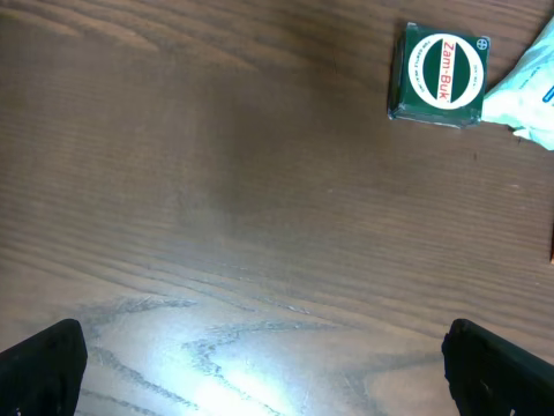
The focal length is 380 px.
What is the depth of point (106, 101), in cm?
28.5
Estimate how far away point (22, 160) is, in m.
0.280
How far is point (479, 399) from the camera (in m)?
0.077
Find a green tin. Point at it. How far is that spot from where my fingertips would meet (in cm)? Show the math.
Where the fingertips would meet: at (258, 341), depth ≈ 9.5 cm
Green tin: at (439, 65), depth ≈ 26.5 cm
Ahead = object depth - fingertip depth = 26.5 - 9.5 = 17.0 cm
Right of the fingertips ≈ 12.7 cm
Down from the fingertips ≈ -13.6 cm
Distance = √(ahead² + right² + down²) = √(17.0² + 12.7² + (-13.6)²) = 25.2 cm
